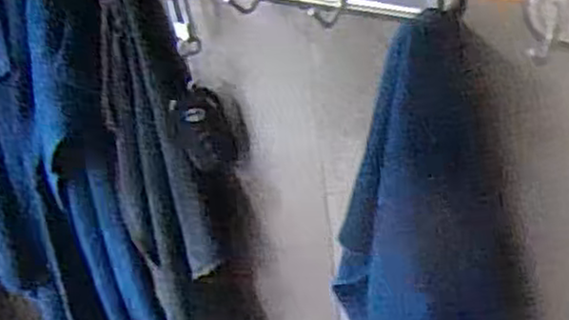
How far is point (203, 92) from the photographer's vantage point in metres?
0.606

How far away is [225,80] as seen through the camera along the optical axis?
600 millimetres

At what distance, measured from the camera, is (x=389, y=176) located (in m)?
0.463

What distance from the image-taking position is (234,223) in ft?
2.225

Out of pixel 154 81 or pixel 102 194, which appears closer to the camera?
pixel 154 81

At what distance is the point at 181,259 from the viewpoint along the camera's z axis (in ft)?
2.237

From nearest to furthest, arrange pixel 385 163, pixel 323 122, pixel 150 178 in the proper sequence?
1. pixel 385 163
2. pixel 323 122
3. pixel 150 178

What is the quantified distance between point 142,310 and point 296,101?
31.8cm

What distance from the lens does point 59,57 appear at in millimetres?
632

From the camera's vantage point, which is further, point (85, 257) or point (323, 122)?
point (85, 257)

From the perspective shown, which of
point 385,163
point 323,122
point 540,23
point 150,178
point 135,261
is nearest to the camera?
point 540,23

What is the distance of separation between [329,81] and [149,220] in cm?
23.2

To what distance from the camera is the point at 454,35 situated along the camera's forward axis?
1.444ft

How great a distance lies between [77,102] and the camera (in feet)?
2.115

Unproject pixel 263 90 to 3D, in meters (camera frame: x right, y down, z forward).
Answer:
(-0.017, -0.055, 0.589)

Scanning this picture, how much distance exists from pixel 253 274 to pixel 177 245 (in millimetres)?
84

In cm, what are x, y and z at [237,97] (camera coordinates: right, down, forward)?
(-3.8, -5.1, 60.7)

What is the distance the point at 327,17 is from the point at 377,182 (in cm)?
11.2

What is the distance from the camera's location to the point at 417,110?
44.5 cm

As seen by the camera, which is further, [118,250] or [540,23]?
[118,250]

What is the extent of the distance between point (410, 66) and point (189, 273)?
34.0cm

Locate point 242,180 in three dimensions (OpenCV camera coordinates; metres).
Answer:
(-0.036, 0.018, 0.651)

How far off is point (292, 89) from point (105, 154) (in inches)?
7.77
